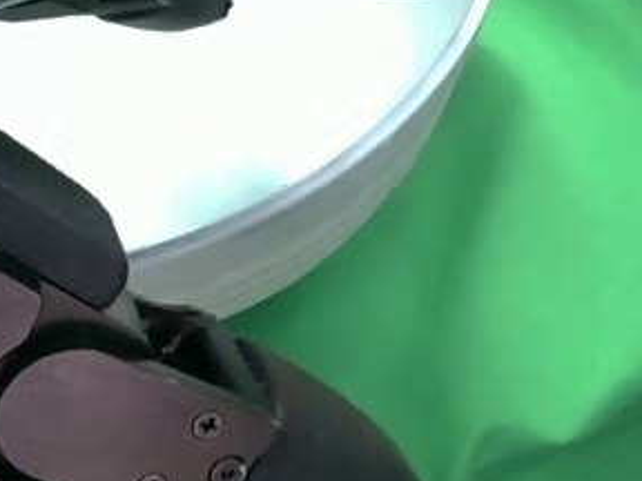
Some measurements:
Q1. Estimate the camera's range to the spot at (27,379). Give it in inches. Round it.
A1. approximately 4 in

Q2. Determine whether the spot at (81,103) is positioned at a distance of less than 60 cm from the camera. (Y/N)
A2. Y

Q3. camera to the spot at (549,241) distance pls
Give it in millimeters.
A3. approximately 259 mm

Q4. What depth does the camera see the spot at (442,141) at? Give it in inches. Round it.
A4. approximately 11 in

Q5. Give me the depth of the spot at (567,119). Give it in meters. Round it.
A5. approximately 0.28 m

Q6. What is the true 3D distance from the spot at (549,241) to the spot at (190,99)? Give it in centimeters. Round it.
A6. approximately 13 cm

